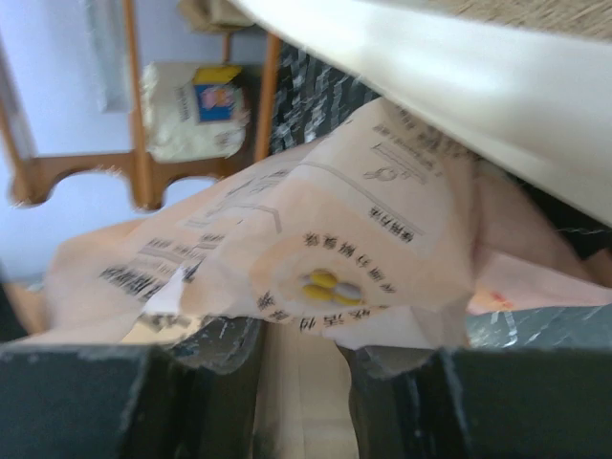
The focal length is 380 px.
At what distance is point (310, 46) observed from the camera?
9.6 centimetres

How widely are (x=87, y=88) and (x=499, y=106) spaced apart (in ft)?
2.241

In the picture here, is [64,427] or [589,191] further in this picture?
[589,191]

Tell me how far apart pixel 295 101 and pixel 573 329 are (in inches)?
13.12

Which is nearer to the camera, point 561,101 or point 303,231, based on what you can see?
point 561,101

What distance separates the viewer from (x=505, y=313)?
0.706ft

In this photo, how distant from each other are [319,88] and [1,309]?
0.988ft

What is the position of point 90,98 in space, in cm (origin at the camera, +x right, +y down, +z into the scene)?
(-35.6, -22.0, 60.1)

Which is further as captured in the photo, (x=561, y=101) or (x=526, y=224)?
(x=526, y=224)

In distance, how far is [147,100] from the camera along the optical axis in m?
0.432

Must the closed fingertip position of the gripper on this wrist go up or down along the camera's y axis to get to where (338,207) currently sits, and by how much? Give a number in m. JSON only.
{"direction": "up", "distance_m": 0.028}

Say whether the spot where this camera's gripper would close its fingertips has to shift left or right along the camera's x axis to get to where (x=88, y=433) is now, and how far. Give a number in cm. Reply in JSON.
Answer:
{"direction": "left", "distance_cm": 1.8}

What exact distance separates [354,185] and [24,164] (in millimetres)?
474

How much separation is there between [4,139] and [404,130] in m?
0.456

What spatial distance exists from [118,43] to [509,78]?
0.475 m

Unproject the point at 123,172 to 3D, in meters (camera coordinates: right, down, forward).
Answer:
(-0.268, -0.088, 0.536)

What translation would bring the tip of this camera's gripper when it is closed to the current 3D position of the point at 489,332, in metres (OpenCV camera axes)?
(0.112, 0.041, 0.079)

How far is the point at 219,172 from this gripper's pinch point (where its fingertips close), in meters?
0.458

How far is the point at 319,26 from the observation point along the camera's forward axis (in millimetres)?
88

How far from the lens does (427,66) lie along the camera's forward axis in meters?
0.074

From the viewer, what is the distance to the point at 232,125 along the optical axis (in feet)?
1.574

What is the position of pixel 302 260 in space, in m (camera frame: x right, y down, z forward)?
(-0.002, 0.008, 0.117)

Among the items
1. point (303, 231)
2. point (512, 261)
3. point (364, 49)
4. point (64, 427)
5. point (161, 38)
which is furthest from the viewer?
point (161, 38)

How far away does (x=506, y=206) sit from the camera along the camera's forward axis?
180 millimetres

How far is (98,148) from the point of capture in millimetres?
661

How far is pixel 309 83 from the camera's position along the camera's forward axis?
0.381 m

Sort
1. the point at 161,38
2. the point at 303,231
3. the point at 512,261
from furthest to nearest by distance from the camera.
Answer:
the point at 161,38, the point at 512,261, the point at 303,231
